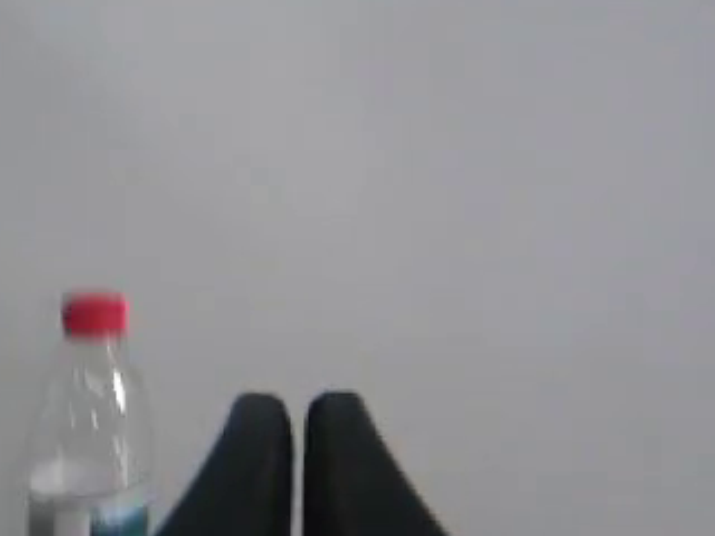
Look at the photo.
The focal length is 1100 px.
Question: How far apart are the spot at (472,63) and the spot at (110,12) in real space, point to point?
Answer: about 222 mm

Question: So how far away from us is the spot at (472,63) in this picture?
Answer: about 652 mm

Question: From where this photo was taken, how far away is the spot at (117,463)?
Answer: about 587 mm

